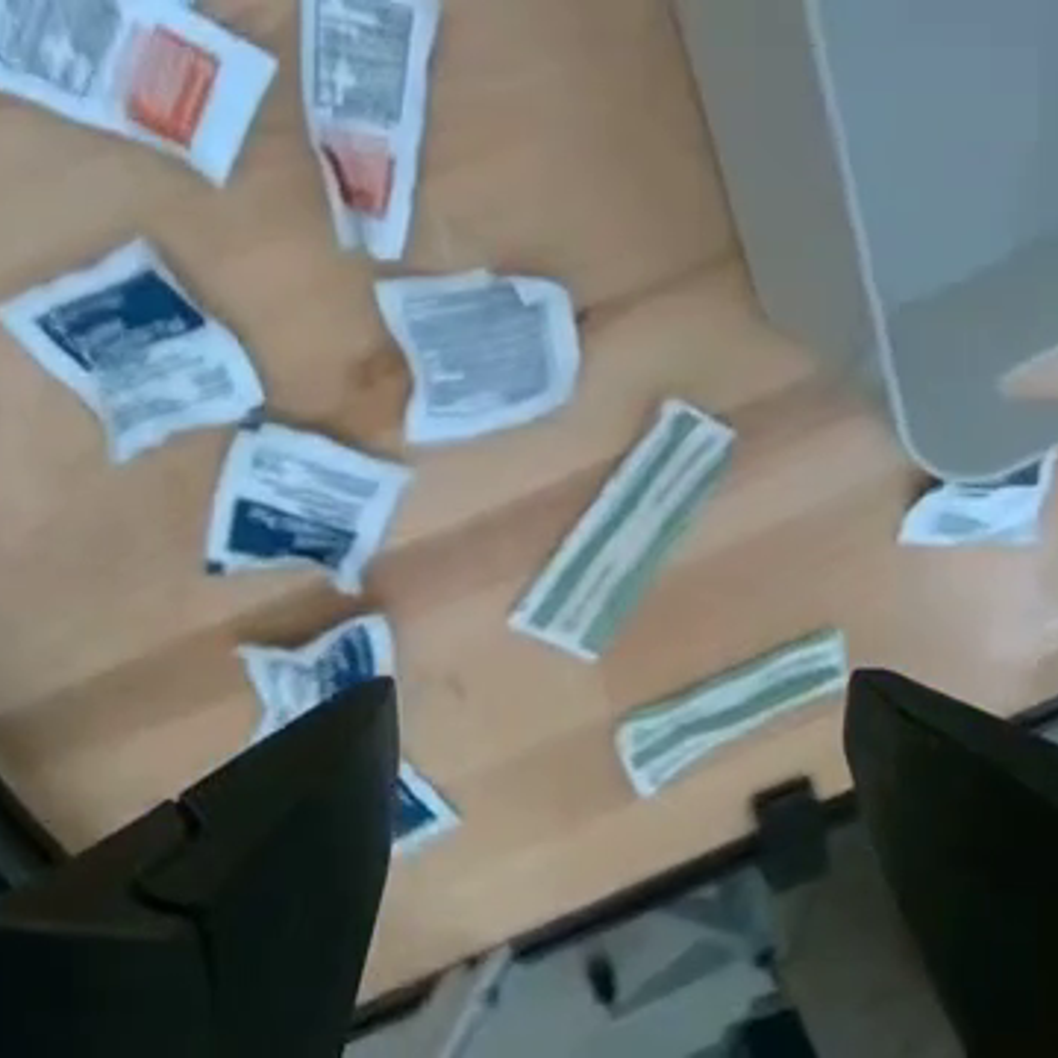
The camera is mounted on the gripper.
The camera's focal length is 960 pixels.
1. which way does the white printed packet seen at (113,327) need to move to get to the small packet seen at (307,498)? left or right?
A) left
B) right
B
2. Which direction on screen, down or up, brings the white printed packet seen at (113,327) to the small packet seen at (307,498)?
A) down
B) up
A
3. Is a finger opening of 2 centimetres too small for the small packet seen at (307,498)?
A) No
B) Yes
B
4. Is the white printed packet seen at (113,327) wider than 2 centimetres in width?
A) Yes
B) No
A
